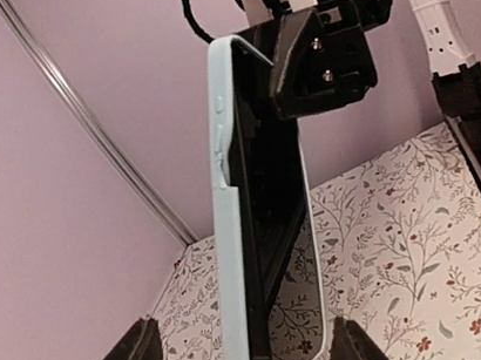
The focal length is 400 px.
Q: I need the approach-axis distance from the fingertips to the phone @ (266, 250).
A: 5.7 cm
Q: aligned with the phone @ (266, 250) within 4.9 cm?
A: yep
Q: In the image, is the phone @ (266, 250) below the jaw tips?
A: nope
